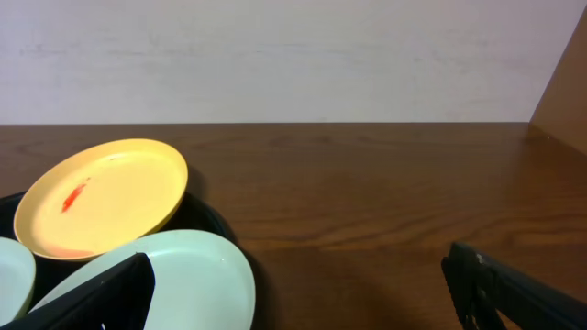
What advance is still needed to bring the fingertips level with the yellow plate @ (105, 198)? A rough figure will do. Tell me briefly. 24 centimeters from the fingertips.
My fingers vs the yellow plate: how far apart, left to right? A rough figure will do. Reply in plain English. 23 centimeters to the left to line up with the yellow plate.
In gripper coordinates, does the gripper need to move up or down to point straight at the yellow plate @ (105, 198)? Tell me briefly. Move the gripper down.
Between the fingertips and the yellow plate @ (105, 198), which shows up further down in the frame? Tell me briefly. In the frame, the fingertips appear further down.
